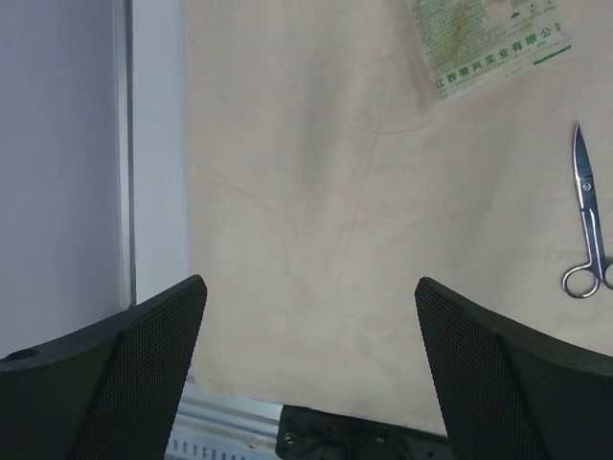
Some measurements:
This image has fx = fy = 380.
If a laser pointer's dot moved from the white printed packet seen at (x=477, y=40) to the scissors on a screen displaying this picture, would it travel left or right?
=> right
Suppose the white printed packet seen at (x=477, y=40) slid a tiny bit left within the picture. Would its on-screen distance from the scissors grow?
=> yes
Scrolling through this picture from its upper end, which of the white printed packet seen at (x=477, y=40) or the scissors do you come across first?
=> the white printed packet
